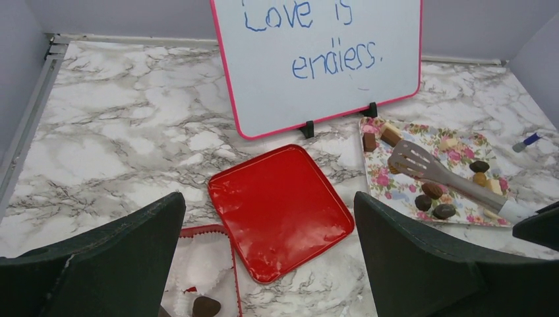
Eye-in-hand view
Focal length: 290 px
teleop here, will the red lid fit between the pads at 40 cm open?
yes

the depth at the pink-framed whiteboard in cm? Digits only.
50.3

I want to know how far the floral tray is from the camera. Give it in cm. Digits only.
51.4

